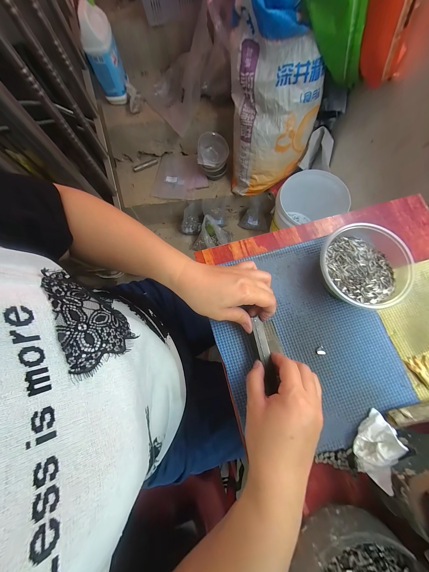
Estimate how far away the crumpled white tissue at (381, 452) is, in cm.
22.5
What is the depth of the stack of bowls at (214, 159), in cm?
84.2
